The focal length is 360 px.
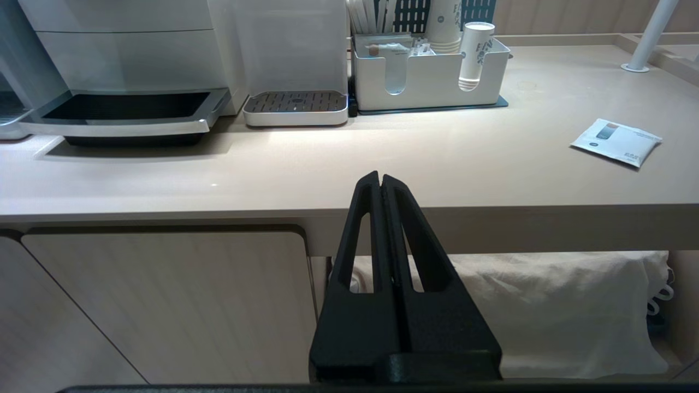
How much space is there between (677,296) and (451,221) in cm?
70.5

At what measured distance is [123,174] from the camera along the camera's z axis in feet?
1.770

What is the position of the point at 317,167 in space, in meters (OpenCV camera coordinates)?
(-0.051, -0.052, 0.544)

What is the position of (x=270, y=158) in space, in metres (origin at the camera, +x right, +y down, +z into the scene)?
(-0.128, -0.068, 0.565)

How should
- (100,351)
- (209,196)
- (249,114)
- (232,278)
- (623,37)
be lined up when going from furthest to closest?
(623,37) > (100,351) > (249,114) > (232,278) > (209,196)

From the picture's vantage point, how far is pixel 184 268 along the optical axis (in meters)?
0.536

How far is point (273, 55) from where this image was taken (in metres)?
0.653

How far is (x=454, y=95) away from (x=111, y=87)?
0.626 meters

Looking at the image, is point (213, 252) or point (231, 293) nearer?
point (213, 252)

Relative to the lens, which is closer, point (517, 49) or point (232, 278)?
point (232, 278)

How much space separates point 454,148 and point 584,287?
47.2 centimetres

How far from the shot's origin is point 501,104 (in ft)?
2.305

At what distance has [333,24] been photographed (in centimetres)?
61.5

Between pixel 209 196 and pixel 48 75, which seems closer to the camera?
pixel 209 196

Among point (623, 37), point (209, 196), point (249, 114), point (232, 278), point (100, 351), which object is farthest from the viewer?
point (623, 37)

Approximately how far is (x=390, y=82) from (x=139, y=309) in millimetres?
598

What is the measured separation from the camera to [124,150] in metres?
0.592

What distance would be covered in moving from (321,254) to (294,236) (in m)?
0.069

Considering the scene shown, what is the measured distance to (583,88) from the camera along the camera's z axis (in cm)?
76.0

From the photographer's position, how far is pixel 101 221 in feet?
1.630

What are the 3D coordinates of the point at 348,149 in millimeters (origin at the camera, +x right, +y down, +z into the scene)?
(-4, -85, 585)

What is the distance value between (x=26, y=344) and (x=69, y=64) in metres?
0.544

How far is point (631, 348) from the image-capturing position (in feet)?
2.572
